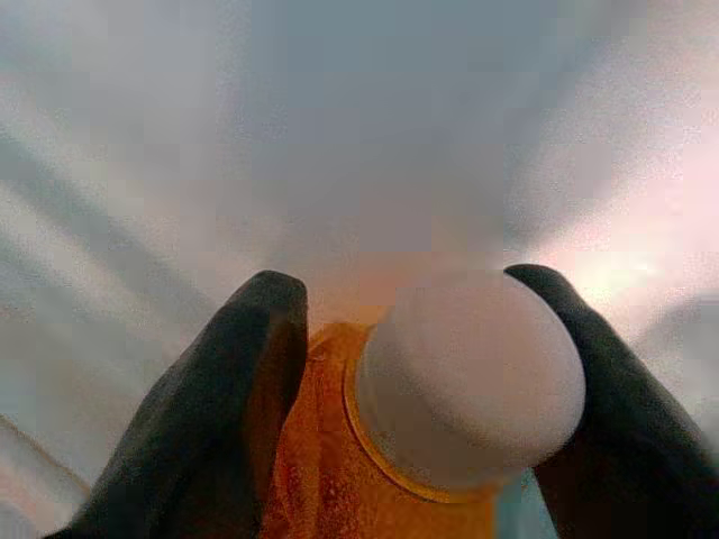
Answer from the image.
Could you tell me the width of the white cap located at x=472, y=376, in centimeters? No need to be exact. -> 3 cm
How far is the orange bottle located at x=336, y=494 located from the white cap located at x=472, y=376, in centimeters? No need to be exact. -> 3 cm
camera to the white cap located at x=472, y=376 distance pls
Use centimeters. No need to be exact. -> 6 cm
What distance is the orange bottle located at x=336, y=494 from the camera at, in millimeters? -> 74 mm
